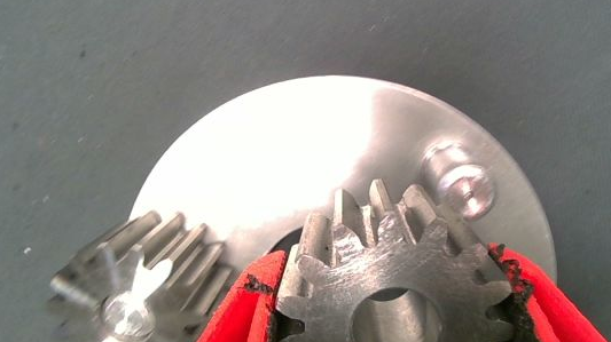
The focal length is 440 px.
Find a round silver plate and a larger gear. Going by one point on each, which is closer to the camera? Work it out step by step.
Round silver plate: pixel (266, 159), depth ≈ 12.6 cm
Larger gear: pixel (414, 311), depth ≈ 8.3 cm
Compare the depths: 8.3 < 12.6
Answer: larger gear
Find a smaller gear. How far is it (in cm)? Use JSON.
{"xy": [139, 291], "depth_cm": 10.9}
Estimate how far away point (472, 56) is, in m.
0.128
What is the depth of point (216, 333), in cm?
6.9
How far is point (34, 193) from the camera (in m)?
0.137
